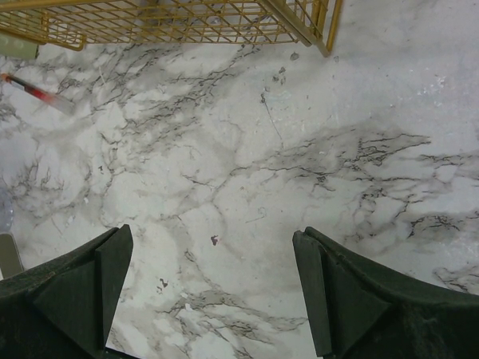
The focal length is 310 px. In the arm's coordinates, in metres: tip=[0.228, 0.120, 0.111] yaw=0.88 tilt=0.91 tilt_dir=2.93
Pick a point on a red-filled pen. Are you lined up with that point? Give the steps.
Red-filled pen: at (57, 101)
Where the gripper would land if it went straight down: (287, 207)
Offset right in the image ≈ -0.255 m
Offset up in the image ≈ 0.106 m
Image right, in the arm's axes = (cos(yaw), sin(yaw)) = (cos(0.88), sin(0.88)) = (0.637, 0.771)
Image up, in the arm's axes = (-sin(yaw), cos(yaw)) = (-0.771, 0.637)
Move = offset right · image right + offset up · image up = -0.255 · (0.637, 0.771) + 0.106 · (-0.771, 0.637) = (-0.244, -0.129) m
New position = tip + move = (0.228, 0.120) + (-0.244, -0.129) = (-0.016, -0.009) m
Length of the move = √((-0.244)² + (-0.129)²) = 0.276 m
Lined up (within 0.02 m)? 0.276 ≥ 0.02, so no
